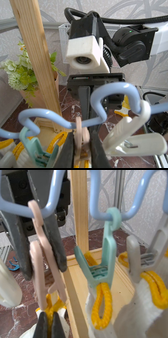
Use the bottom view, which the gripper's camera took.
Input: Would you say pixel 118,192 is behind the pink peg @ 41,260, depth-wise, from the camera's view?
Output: yes
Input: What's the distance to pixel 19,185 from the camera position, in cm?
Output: Roughly 9.7 cm from the viewpoint.
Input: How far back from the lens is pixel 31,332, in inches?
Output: The camera is 14.1 in from pixel 31,332.
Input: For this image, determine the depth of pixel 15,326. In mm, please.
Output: 381 mm or so.
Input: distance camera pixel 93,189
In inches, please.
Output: I'd estimate 2.9 in.
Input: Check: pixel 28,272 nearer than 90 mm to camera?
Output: yes
